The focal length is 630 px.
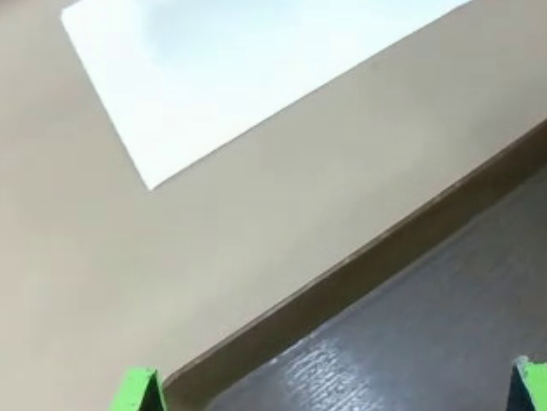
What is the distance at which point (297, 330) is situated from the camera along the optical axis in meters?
0.376

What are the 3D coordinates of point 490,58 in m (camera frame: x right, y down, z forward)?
(0.158, -0.109, 0.436)

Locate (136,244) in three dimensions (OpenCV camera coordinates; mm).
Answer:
(-95, 27, 432)

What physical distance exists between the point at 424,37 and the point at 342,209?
15.3 cm

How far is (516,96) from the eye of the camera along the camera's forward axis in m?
0.420

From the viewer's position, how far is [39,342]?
1.365 ft

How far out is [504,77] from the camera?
0.428 m

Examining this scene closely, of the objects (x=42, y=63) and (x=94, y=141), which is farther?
(x=42, y=63)

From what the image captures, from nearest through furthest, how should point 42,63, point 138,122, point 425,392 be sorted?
point 425,392 < point 138,122 < point 42,63

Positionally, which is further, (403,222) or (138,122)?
(138,122)

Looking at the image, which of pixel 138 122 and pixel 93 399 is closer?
pixel 93 399

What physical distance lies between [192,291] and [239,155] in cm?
10.1

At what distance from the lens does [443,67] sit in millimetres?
442

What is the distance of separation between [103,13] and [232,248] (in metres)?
0.261

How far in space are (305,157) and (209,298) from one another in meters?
0.116

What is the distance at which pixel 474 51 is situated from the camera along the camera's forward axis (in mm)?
442

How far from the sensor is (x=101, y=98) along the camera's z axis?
491mm

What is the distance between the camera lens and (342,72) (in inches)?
17.93

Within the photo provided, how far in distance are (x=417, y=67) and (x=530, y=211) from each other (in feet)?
0.449

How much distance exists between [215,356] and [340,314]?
0.081 meters

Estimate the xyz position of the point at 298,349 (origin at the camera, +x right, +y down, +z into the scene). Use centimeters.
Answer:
(1.5, 8.8, 37.8)

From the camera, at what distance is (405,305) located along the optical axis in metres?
0.376

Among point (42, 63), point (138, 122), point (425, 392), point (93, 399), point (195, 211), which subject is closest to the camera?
point (425, 392)
